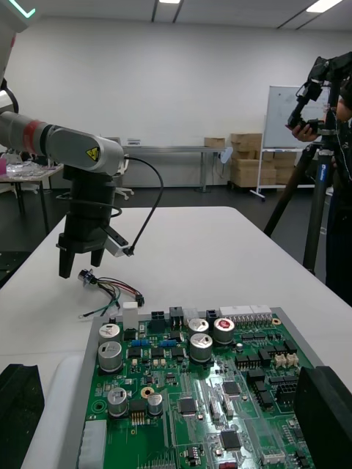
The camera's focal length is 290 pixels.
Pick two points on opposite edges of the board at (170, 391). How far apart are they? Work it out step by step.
Real span ≈ 13.3 cm
Edge pixels: (90, 391), (277, 391)
Span in the image = 277 - 90 = 187 px
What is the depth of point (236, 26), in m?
4.74
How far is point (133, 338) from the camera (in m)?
0.25
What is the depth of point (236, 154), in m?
5.28
